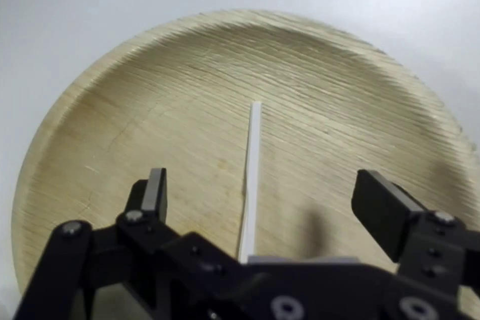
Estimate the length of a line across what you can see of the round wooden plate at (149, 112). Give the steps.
True size ≈ 22.4 cm
Edge pixels: (27, 155), (462, 132)
Size in pixels = √((462 − 27)² + (155 − 132)²) = 436 px
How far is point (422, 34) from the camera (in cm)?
20.4
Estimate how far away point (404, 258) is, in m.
0.095
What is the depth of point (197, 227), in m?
0.217
